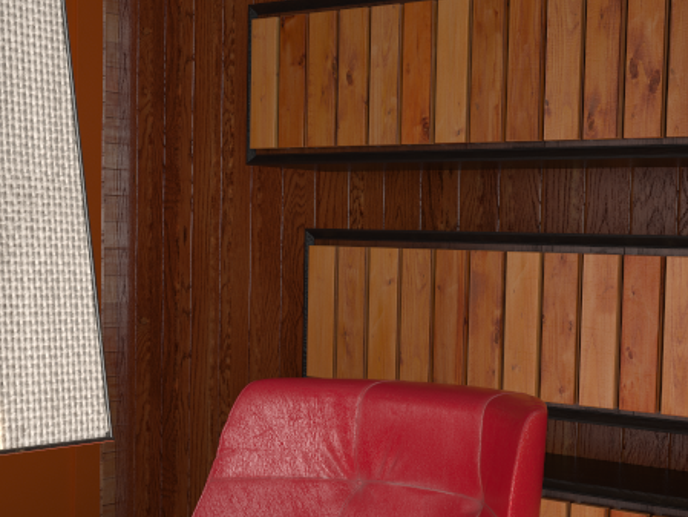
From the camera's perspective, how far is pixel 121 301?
4160mm

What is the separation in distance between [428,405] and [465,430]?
80mm

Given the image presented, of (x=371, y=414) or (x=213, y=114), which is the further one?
(x=213, y=114)

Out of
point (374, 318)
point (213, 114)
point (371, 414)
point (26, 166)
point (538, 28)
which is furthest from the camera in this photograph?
point (213, 114)

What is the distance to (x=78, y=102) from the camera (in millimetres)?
4060

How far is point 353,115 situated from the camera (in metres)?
3.14

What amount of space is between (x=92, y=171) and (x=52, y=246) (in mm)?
3592

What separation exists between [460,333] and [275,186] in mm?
984

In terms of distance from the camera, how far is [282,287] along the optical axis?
3.73 meters

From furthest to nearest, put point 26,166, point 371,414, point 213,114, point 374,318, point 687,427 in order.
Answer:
point 213,114 > point 374,318 > point 687,427 > point 371,414 > point 26,166

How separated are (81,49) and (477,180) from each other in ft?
4.56

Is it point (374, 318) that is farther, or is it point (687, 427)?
point (374, 318)

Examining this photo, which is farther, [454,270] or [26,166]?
[454,270]

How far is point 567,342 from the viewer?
9.06ft

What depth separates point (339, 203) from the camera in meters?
3.59

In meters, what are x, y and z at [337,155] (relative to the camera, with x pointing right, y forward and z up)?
(-0.01, 3.21, 0.24)

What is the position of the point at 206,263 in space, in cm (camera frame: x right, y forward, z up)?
(-39, 392, -2)

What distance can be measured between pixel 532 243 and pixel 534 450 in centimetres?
108

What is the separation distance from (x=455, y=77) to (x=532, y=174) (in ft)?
1.21

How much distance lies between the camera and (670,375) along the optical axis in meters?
2.61

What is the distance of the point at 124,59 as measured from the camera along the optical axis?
4.15 metres

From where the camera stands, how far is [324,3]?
10.6 ft

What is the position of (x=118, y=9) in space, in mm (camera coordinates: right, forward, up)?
(-666, 4164, 736)
